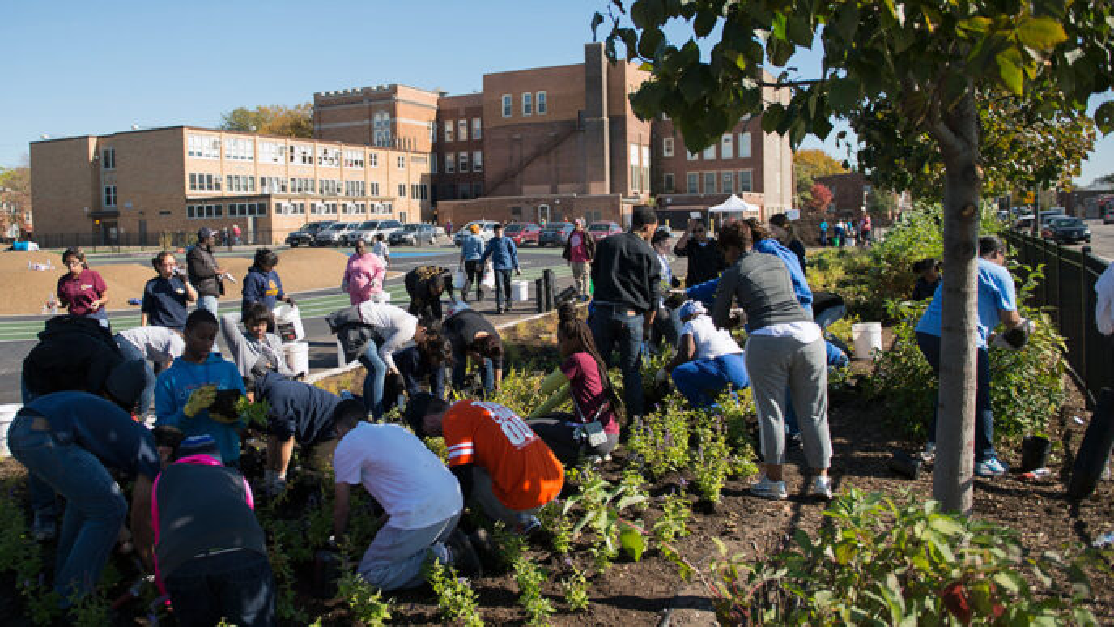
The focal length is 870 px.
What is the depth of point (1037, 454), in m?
5.871
